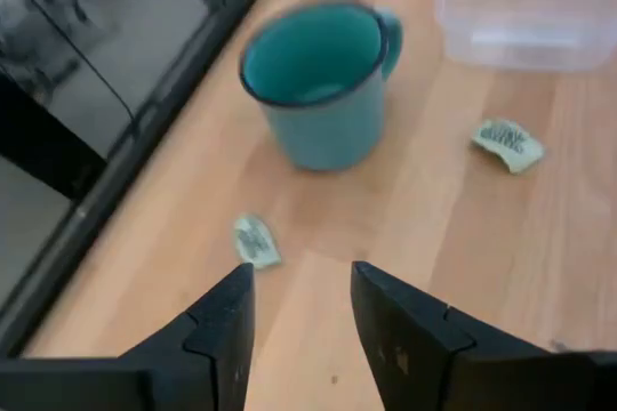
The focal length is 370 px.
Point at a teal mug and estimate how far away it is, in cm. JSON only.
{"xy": [320, 56], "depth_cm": 33.1}
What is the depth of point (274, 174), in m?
0.349
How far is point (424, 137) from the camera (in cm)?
32.1
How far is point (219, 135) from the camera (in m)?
0.394
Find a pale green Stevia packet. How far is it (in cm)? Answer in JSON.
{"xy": [503, 137], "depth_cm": 28.8}
